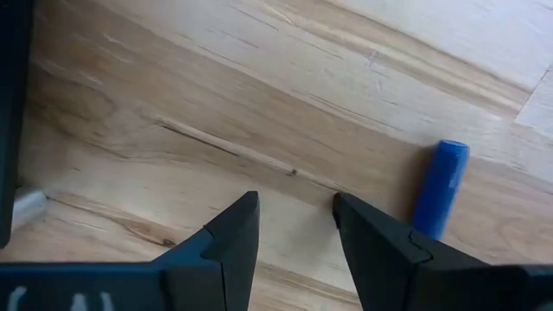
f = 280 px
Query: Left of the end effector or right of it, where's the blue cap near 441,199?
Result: The blue cap near 441,199? right.
